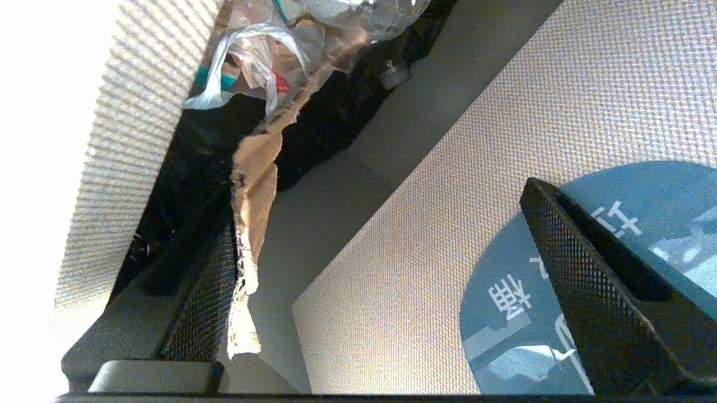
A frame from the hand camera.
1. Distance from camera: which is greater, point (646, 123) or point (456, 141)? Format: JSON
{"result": "point (456, 141)"}
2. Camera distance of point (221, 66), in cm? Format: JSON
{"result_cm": 26.9}
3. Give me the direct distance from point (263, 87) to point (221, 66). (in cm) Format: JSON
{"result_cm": 5.1}
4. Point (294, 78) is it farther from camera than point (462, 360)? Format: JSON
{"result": true}
